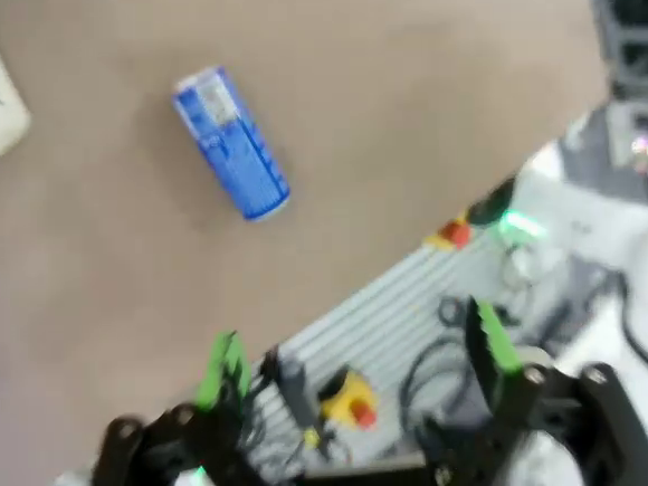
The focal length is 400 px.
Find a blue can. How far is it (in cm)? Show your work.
Position in the image: (218, 120)
Endpoints: (205, 159), (257, 129)
Size in pixels = √((257 − 205)² + (159 − 129)²) = 60 px
Physical size ≈ 5.1 cm
Depth = focal length × physical size ÷ size in pixels = 400 × 5.1 ÷ 60 = 34.0 cm
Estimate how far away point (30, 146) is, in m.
0.289
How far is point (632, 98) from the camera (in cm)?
195.4
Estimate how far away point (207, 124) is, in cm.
31.5
